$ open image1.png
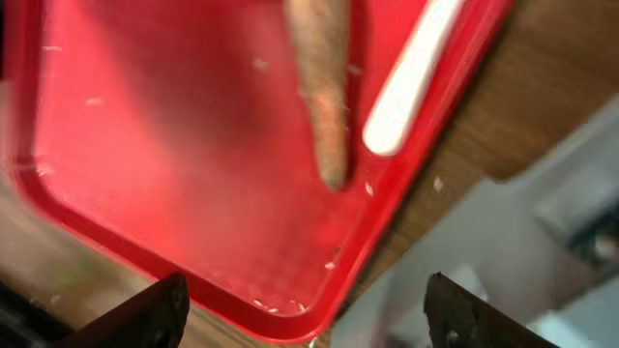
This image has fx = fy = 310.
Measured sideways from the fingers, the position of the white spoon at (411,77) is six centimetres right.
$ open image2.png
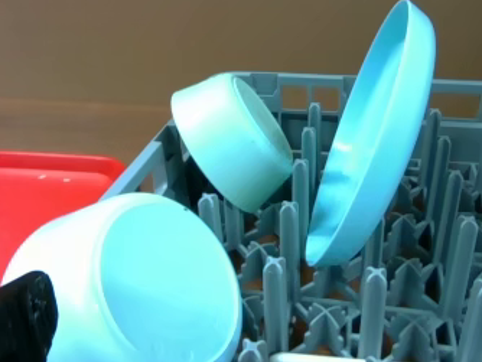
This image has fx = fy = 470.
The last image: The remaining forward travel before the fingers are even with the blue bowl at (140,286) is nine centimetres.
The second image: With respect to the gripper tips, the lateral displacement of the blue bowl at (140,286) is six centimetres left.
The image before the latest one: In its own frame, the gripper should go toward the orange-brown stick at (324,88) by one centimetre right and four centimetres up.
